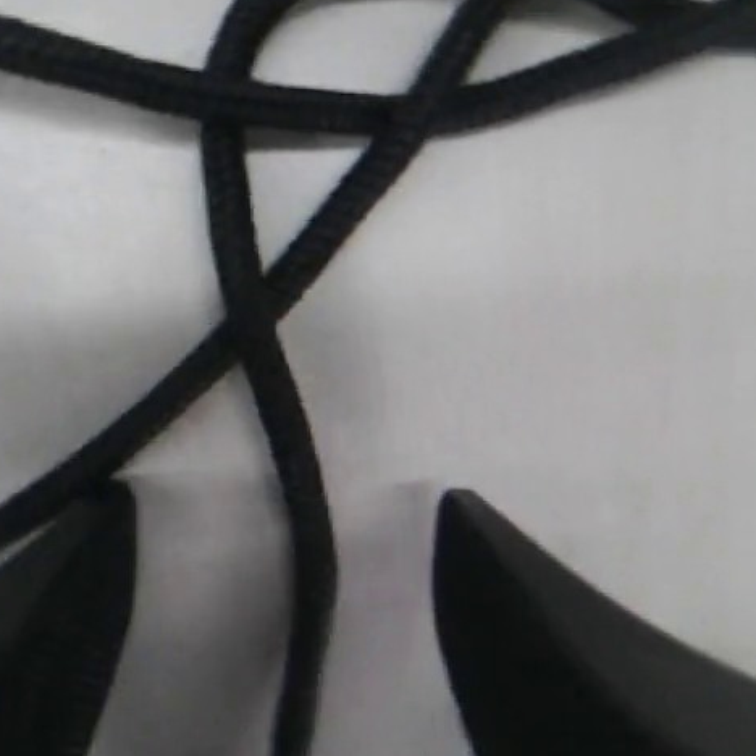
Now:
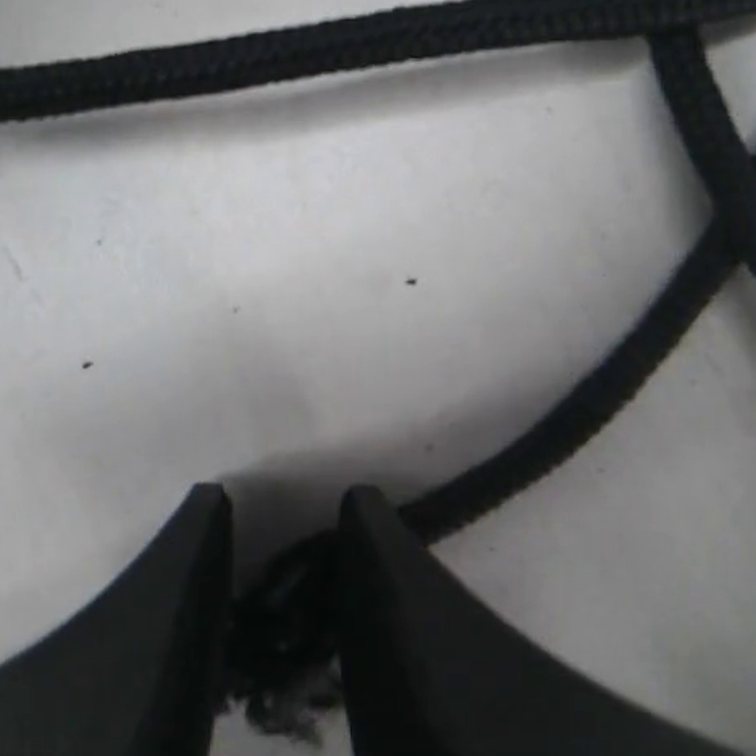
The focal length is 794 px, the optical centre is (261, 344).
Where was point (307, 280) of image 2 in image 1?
out of view
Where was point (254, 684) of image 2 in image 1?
out of view
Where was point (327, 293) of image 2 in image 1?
out of view
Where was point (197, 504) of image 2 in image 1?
on the gripper
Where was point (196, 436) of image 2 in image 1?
out of view
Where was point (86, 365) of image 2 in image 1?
out of view
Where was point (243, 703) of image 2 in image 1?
out of view
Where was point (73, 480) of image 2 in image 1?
out of view
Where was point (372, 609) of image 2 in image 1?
on the gripper
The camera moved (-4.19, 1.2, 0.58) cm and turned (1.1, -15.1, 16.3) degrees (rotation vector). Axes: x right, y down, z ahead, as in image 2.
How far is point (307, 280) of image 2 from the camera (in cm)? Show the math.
Same point in image 1: out of view, so can't triangulate
Depth ≈ 12.6 cm
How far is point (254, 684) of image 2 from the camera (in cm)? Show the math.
Same point in image 1: out of view, so can't triangulate
Depth ≈ 12.4 cm
